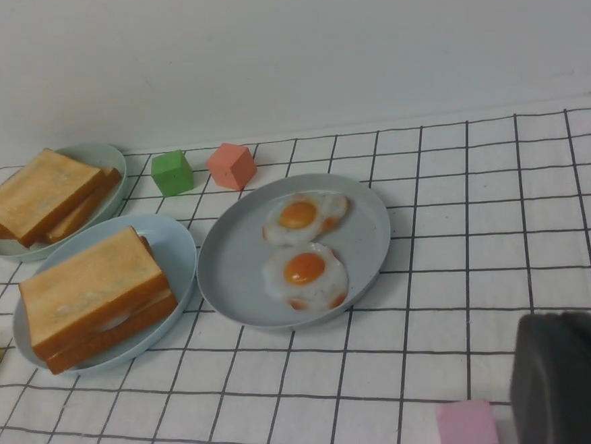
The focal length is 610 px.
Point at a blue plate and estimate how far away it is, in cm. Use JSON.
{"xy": [164, 232], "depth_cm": 63.9}
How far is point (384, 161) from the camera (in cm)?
64.0
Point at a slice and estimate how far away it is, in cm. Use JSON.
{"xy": [39, 195], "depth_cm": 69.7}
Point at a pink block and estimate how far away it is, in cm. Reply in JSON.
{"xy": [464, 418], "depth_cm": 39.3}
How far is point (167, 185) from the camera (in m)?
0.69
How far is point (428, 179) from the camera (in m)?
0.60
